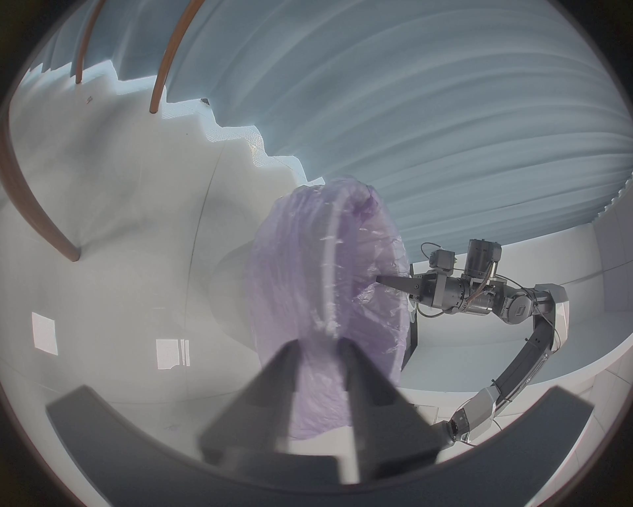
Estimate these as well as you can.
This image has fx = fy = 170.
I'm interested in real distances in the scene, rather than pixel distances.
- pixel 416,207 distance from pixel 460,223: 45.6 cm.
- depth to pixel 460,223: 96.3 cm.
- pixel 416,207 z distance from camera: 86.4 cm.
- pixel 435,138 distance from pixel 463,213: 65.8 cm.
